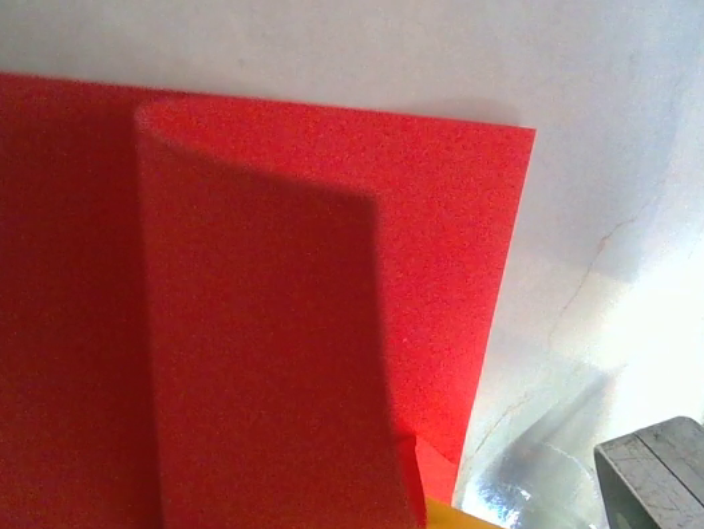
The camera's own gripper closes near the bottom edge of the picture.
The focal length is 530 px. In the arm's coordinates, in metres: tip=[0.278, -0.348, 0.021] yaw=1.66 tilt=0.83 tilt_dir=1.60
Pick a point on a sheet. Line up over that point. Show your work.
Sheet: pixel (264, 363)
Going straight down, the gripper lands at: (367, 508)
Error right in the picture ≈ -0.019 m
Error up in the picture ≈ 0.040 m
Picture right, in the arm's axes = (cos(yaw), sin(yaw)) = (cos(1.66), sin(1.66)) = (-0.089, 0.996)
Picture up, in the arm's axes = (-sin(yaw), cos(yaw)) = (-0.996, -0.089)
Move = error right × picture right + error up × picture up = -0.019 × (-0.089, 0.996) + 0.040 × (-0.996, -0.089) = (-0.038, -0.022) m
Target = tip + move = (0.278, -0.348) + (-0.038, -0.022) = (0.240, -0.370) m
Distance to move = √((-0.038)² + (-0.022)²) = 0.044 m
Lined up before moving (within 0.02 m)? 0.044 ≥ 0.02, so no
